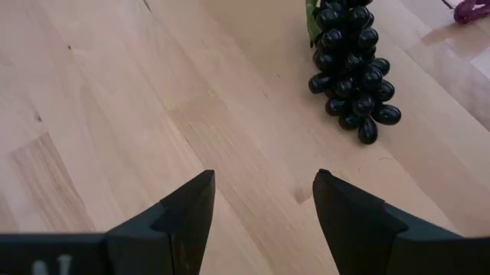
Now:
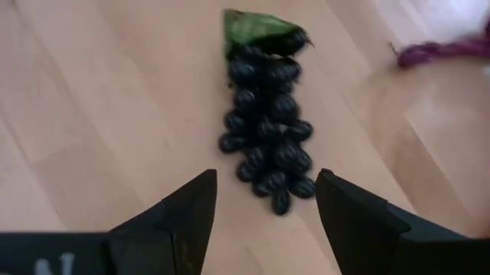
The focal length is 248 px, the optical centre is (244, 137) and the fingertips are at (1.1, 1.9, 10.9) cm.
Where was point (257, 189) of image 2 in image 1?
[345, 120]
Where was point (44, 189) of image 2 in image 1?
[179, 129]
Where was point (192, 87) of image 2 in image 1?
[279, 53]
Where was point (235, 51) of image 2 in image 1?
[318, 10]
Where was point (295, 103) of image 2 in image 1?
[376, 34]
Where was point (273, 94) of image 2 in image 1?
[355, 36]
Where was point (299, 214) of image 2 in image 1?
[384, 143]
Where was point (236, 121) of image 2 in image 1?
[326, 59]
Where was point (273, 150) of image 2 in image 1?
[360, 77]
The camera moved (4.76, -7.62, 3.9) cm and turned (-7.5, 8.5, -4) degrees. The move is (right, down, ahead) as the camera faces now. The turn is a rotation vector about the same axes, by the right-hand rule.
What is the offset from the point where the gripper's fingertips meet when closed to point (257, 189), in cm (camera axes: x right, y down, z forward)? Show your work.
Same point in image 1: (345, 120)
Lens distortion: small
Corrected for the turn = (345, 120) rotated by (7.5, -8.5, 4) degrees = (307, 94)
Parallax in y = 94 - 189 = -95 px
Pixels from centre = 94 - 137 = -43 px
Depth = (focal length × move down - pixels from centre × move ahead) / parallax = (248 × (-7.62) - (-43) × 3.9) / (-95) = (-1889.76 - (-167.7)) / (-95) = -1722.06 / (-95) = 18.1 cm
Right of the camera = (x - centre x) × depth / focal length = (257 - 244) × 18.1 / 248 = 0.9 cm
Down from the camera = (y - centre y) × depth / focal length = (189 - 137) × 18.1 / 248 = 3.8 cm
From the fingertips = (right, down, depth) - fingertips = (0.9, 3.8, 18.1) - (1.1, 1.9, 10.9) = (-0.2, 1.9, 7.2) cm
Is that point where the fingertips would close? no
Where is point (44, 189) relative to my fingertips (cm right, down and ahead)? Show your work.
Same point in image 1: (179, 129)
Lens distortion: small
Corrected for the turn = (179, 129) rotated by (7.5, -8.5, 4) degrees = (138, 89)
Parallax in y = 89 - 189 = -100 px
Pixels from centre = 89 - 137 = -48 px
Depth = (focal length × move down - pixels from centre × move ahead) / parallax = (248 × (-7.62) - (-48) × 3.9) / (-100) = (-1889.76 - (-187.2)) / (-100) = -1702.56 / (-100) = 17.0 cm
Right of the camera ≈ -13.9 cm
Down from the camera ≈ 3.7 cm
From the fingertips = (right, down, depth) - fingertips = (-13.9, 3.7, 17.0) - (1.1, 1.9, 10.9) = (-15.0, 1.8, 6.1) cm
Is that point where the fingertips would close? no
